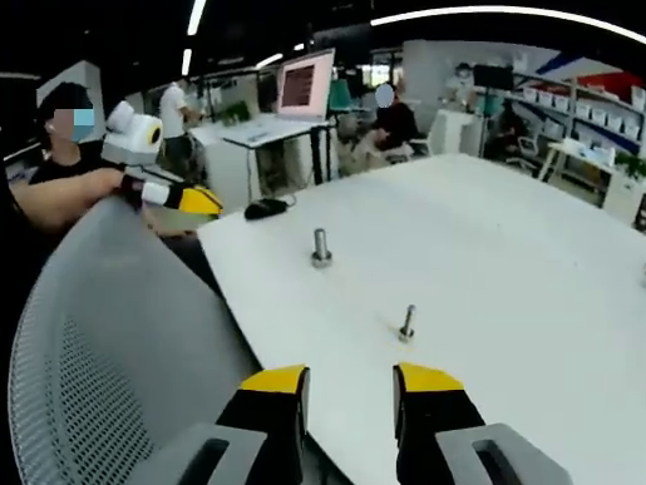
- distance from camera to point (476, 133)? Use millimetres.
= 3638
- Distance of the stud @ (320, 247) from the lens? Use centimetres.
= 46.5
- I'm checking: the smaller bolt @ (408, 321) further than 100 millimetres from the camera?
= yes
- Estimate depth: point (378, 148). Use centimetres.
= 248.9
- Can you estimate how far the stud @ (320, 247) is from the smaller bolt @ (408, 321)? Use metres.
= 0.209
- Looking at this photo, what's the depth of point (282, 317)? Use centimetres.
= 38.1
